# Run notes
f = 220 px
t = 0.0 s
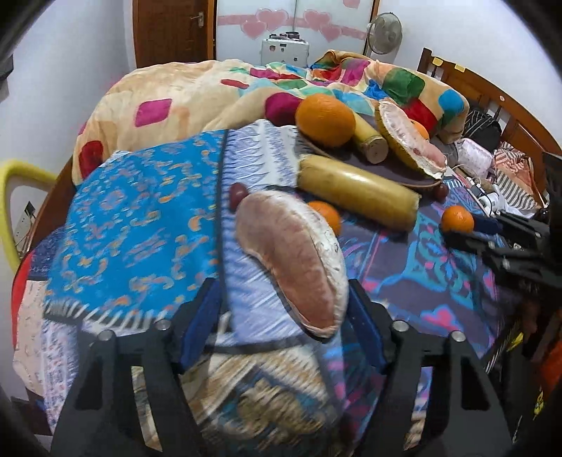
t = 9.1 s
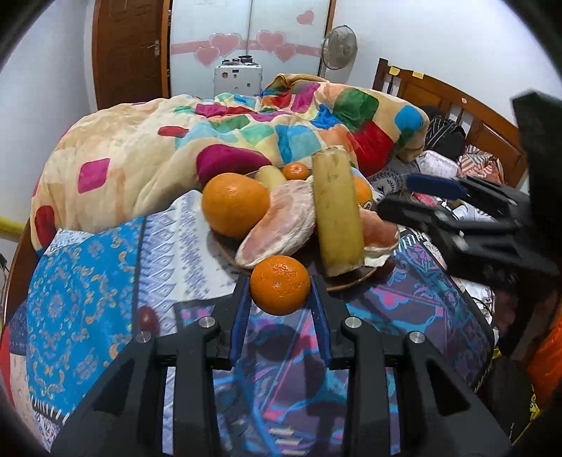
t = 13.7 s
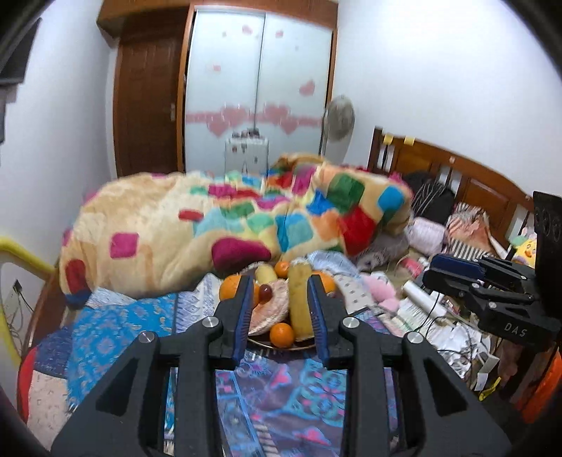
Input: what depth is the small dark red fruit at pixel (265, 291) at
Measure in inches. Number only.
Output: 12
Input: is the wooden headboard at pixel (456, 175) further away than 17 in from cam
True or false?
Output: True
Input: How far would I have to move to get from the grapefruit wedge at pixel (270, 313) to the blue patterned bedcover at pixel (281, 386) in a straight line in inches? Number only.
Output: 4
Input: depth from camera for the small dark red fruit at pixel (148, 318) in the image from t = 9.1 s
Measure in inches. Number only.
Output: 5
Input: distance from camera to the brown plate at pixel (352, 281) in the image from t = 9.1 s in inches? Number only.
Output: 7
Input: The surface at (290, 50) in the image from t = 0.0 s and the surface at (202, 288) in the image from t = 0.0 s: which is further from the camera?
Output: surface at (290, 50) in the image from t = 0.0 s
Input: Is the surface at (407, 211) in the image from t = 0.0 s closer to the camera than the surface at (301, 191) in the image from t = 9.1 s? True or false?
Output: True
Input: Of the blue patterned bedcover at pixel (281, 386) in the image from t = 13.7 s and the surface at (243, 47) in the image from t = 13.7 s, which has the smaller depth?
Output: blue patterned bedcover at pixel (281, 386) in the image from t = 13.7 s
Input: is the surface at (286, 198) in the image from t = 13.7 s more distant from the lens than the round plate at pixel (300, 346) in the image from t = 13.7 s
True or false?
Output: True
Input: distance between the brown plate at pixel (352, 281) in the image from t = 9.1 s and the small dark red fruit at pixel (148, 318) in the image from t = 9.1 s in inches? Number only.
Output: 7
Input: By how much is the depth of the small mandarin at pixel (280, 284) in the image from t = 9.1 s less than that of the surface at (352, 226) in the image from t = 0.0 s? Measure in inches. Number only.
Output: 2
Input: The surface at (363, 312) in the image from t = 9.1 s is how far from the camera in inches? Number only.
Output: 7
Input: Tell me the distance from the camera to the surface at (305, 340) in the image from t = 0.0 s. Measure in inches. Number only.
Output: 4
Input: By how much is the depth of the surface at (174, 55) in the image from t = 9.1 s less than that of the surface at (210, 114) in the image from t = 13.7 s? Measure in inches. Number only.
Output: 22
